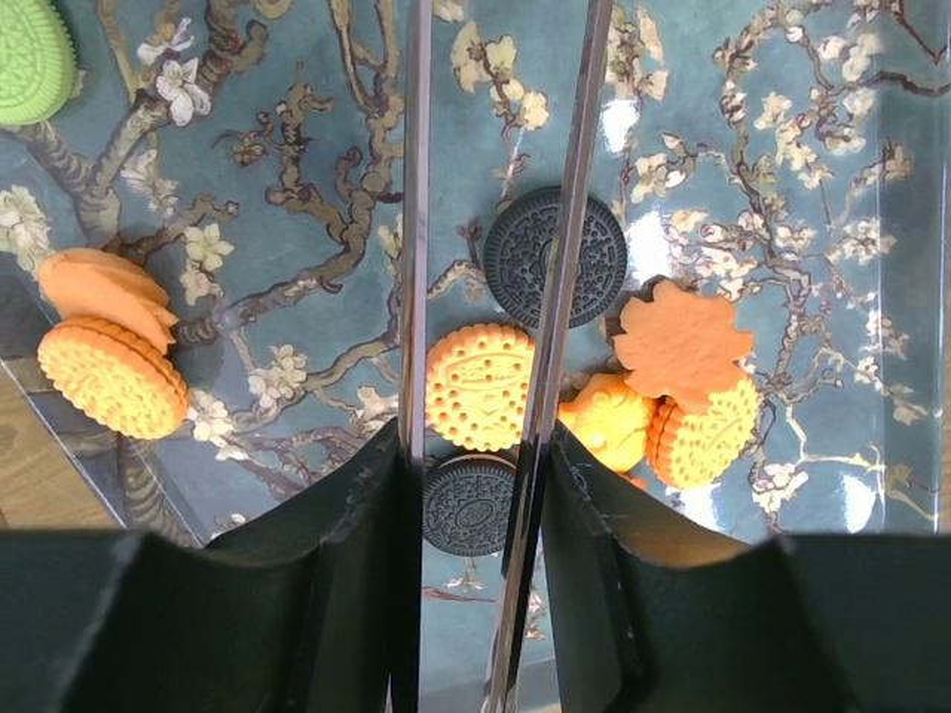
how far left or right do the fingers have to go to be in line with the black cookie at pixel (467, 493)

left by 0.3 cm

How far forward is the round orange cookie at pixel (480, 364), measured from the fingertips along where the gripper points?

about 4.3 cm

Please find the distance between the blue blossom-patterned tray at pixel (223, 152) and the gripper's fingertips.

about 11.6 cm

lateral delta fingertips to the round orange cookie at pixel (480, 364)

right by 0.2 cm

